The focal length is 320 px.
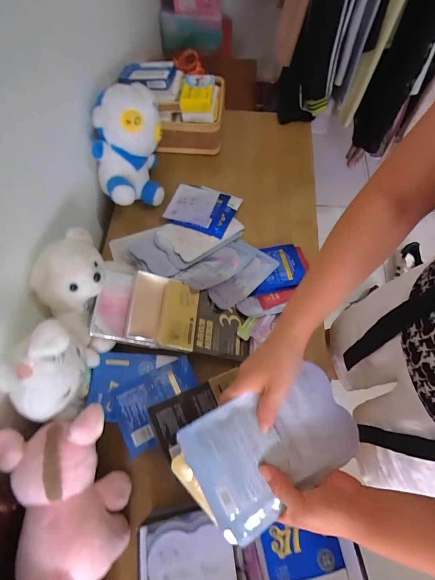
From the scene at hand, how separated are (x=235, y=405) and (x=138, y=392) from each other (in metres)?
0.25

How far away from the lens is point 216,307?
2.085 feet

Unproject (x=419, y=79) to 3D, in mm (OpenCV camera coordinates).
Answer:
(546, -570, 864)

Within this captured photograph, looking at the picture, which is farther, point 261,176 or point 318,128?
point 318,128

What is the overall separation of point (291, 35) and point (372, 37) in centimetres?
20.6

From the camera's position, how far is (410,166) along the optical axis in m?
0.32

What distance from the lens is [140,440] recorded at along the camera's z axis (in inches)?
21.11

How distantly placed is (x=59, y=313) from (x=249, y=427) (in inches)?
14.77

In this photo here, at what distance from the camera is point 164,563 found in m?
0.46

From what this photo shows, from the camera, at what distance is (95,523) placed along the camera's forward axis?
44.7 cm

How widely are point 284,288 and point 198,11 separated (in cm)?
130.0

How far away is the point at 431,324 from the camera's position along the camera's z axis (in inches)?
14.64

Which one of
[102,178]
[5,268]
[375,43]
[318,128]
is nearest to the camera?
[102,178]

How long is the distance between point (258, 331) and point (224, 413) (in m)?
0.28

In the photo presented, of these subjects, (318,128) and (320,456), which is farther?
(318,128)

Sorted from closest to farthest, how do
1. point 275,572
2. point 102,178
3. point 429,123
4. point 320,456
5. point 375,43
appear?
point 429,123, point 320,456, point 275,572, point 102,178, point 375,43

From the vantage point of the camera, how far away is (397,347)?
0.44 meters

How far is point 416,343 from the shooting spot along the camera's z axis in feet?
1.27

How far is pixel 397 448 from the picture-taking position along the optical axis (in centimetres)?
46.5

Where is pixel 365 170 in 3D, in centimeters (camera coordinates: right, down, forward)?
(59.8, -48.6, 129.5)

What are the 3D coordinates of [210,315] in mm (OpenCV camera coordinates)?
(-14, 50, 624)

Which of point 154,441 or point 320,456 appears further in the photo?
point 154,441

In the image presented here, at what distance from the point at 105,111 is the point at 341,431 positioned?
2.408ft
